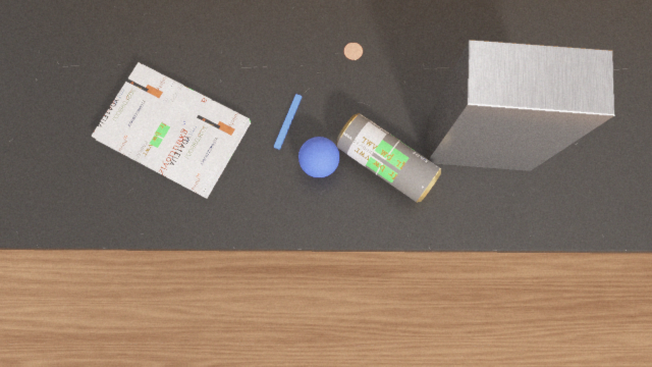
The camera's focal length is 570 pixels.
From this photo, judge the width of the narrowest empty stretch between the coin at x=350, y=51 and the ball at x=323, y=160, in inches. 5.1
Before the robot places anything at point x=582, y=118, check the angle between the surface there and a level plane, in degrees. 90
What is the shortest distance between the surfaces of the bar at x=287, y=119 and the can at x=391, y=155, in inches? 2.8
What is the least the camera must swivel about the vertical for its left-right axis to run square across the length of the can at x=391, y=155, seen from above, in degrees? 55
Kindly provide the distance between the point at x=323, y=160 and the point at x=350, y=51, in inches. 7.1
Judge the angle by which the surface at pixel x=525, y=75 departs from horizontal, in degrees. 0
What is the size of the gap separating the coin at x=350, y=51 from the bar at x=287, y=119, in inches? 3.4
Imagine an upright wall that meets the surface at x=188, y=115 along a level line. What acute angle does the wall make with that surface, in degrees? 90
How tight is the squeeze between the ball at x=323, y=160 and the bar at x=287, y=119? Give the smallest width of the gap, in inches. 1.3
